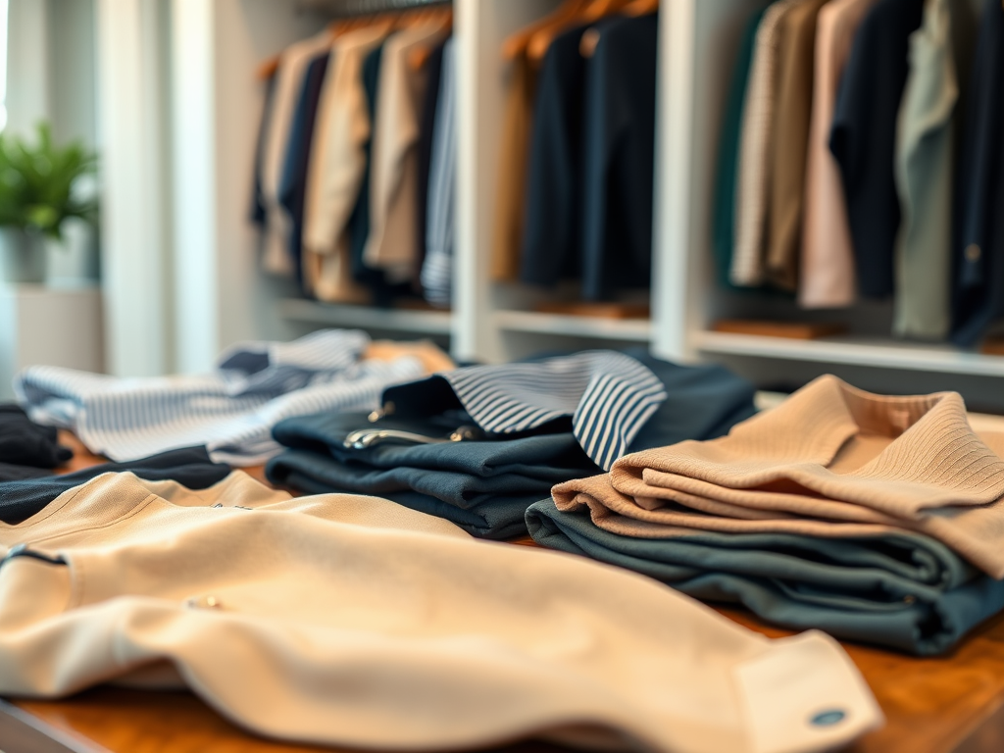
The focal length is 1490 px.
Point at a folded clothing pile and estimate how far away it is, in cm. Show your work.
Location: (507, 433)
Edge pixels: (270, 474), (752, 389)
Apparent size = √((752 − 270)² + (474 − 389)²) = 489 px
Actual size ≈ 39.1 cm
Distance = focal length × actual size ÷ apparent size = 1490 × 39.1 ÷ 489 = 119.1 cm
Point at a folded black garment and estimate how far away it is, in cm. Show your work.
Location: (427, 470)
Edge pixels: (275, 458), (593, 473)
Apparent size = √((593 − 275)² + (473 − 458)²) = 318 px
Actual size ≈ 24.3 cm
Distance = focal length × actual size ÷ apparent size = 1490 × 24.3 ÷ 318 = 113.9 cm
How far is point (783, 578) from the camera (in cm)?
97.9
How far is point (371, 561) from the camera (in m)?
0.951
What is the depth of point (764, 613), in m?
0.966
